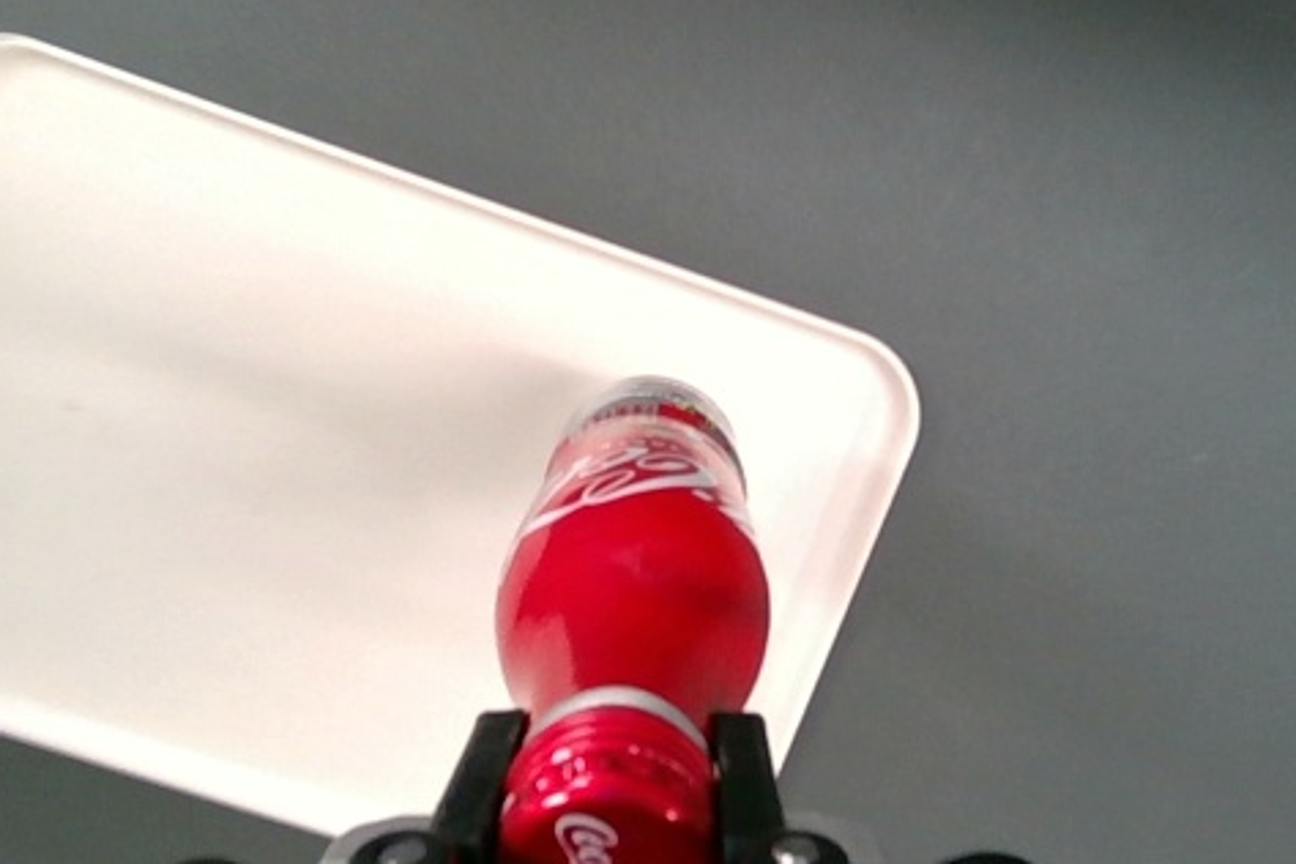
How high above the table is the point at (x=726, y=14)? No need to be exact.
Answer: 0.00 m
